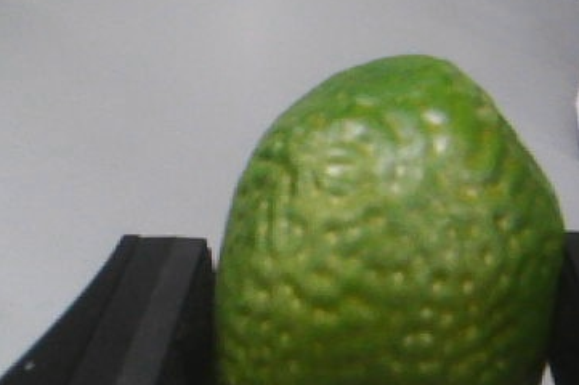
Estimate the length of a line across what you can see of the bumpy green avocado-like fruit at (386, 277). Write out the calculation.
Real size ~ 4.8 cm
Opposite edges: (219, 266), (553, 288)
Size in the image = sqrt((553 - 219)**2 + (288 - 266)**2) = 335 px
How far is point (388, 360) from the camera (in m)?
0.100
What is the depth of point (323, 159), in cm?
10.4
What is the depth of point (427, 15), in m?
1.727
